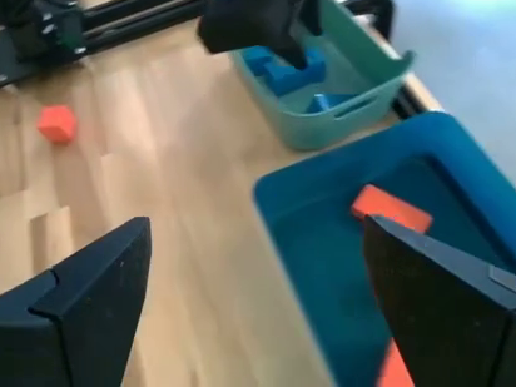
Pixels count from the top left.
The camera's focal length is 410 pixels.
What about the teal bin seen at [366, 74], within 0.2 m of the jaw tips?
No.
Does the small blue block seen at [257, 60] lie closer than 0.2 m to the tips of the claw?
No.
